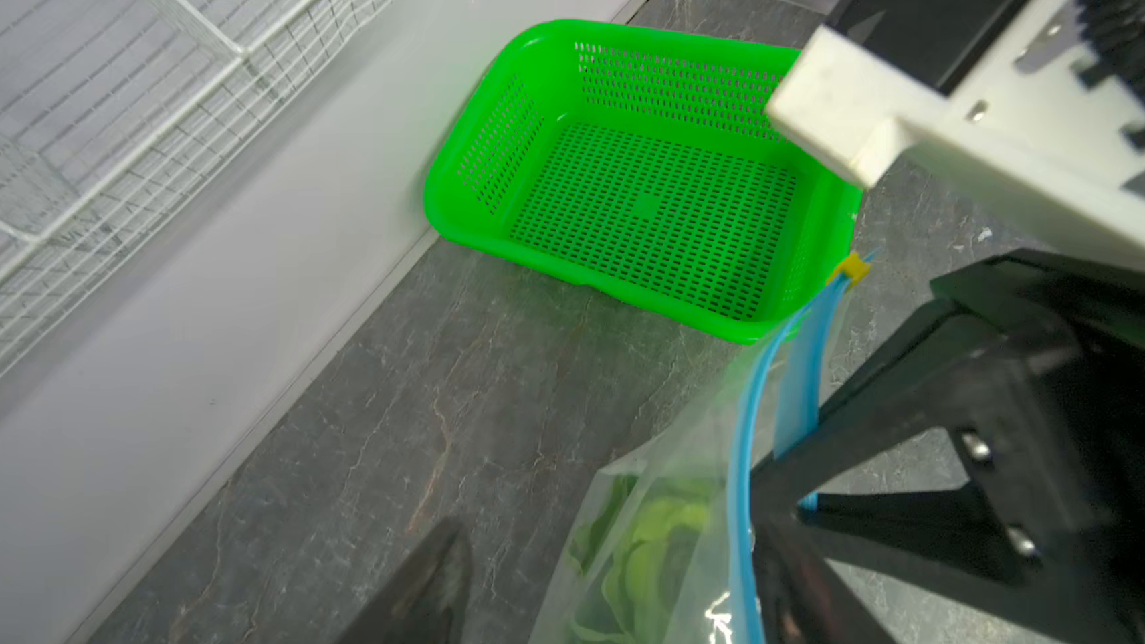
The z-distance from the camera to the green basket at (617, 171) is 510mm.
Physically, the green basket at (617, 171) is about 374mm in length.
